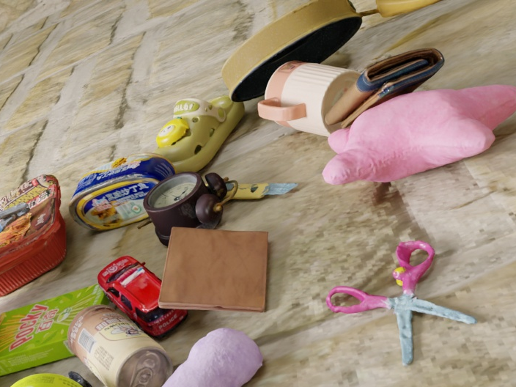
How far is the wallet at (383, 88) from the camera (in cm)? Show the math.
Opposite edges: (323, 119), (442, 55)
Actual size across the view ≈ 14.2 cm
Size in the image = √((442 − 323)² + (119 − 55)²) = 135 px
Focal length ≈ 670 px
Depth = focal length × actual size / size in the image = 670 × 14.2 / 135 = 70.5 cm
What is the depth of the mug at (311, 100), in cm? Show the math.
Opposite edges: (260, 101), (337, 129)
Actual size across the view ≈ 9.8 cm
Size in the image = √((337 − 260)² + (129 − 101)²) = 82 px
Depth = focal length × actual size / size in the image = 670 × 9.8 / 82 = 80.1 cm
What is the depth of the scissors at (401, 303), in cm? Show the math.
Opposite edges: (333, 312), (434, 249)
Actual size across the view ≈ 9.5 cm
Size in the image = √((434 − 333)² + (312 − 249)²) = 119 px
Depth = focal length × actual size / size in the image = 670 × 9.5 / 119 = 53.5 cm
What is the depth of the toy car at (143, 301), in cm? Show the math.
Opposite edges: (110, 262), (172, 329)
Actual size across the view ≈ 9.3 cm
Size in the image = √((172 − 110)² + (329 − 262)²) = 91 px
Depth = focal length × actual size / size in the image = 670 × 9.3 / 91 = 68.5 cm
